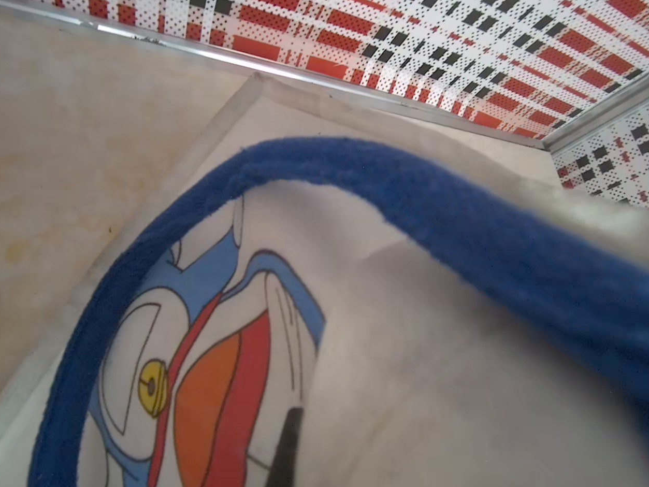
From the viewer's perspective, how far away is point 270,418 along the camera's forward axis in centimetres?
10.6

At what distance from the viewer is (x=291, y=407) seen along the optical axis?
0.096 metres

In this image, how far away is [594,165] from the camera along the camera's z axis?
753 millimetres

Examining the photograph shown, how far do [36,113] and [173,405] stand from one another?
35.1cm

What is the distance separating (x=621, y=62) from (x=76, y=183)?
0.859 metres

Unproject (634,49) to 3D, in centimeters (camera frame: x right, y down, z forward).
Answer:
(52.7, -31.0, 61.1)

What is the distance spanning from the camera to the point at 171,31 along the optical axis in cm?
44.9

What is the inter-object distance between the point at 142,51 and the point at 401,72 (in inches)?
15.82

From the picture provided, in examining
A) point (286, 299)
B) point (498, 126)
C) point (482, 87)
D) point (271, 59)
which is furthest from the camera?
point (498, 126)

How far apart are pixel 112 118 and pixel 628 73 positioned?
0.866 meters

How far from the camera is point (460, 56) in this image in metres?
0.579

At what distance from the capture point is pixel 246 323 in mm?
121

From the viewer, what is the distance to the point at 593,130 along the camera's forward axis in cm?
75.6

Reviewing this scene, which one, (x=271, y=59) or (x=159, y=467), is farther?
(x=271, y=59)

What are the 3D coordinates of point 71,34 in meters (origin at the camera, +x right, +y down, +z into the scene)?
(-0.284, -0.219, 0.367)

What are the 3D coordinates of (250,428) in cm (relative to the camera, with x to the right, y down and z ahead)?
(-2.3, 5.3, 10.8)

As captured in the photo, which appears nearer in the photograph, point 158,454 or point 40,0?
point 158,454

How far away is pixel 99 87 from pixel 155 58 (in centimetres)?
7.9

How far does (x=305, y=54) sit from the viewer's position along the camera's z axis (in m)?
0.528

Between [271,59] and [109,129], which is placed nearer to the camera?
[109,129]

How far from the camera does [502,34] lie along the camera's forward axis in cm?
54.7

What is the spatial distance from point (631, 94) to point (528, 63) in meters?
0.248

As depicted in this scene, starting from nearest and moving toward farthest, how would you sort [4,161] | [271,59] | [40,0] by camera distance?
[4,161], [40,0], [271,59]
